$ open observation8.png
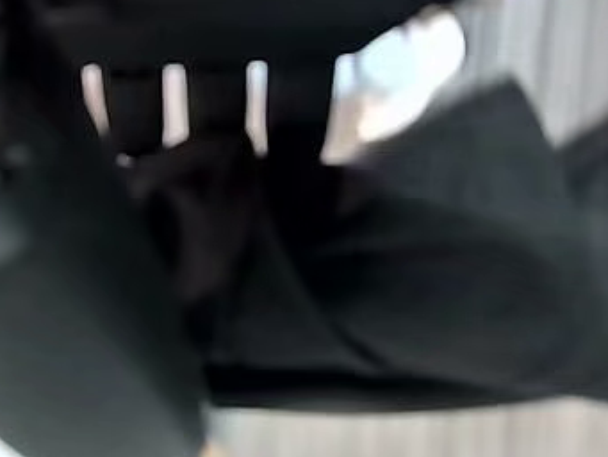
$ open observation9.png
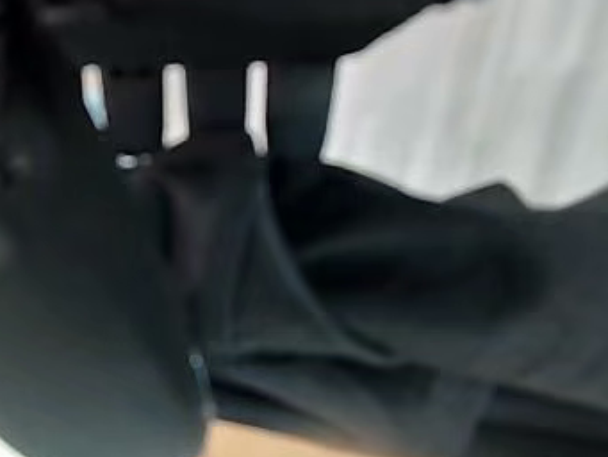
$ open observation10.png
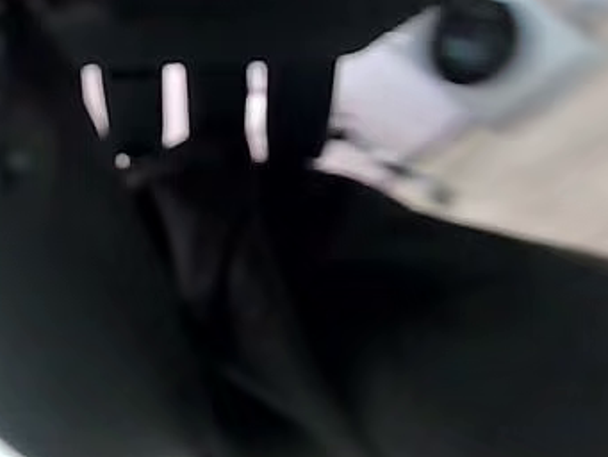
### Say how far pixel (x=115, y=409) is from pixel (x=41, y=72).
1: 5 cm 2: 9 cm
1

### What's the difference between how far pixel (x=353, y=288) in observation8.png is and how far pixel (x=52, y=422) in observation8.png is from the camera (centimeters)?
3 cm

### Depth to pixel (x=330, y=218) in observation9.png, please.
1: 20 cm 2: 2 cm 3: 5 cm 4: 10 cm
4

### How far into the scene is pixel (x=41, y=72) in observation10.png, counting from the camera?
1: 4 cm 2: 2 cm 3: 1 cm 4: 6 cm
4

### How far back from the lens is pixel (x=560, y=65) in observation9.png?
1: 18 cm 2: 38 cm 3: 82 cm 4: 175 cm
3

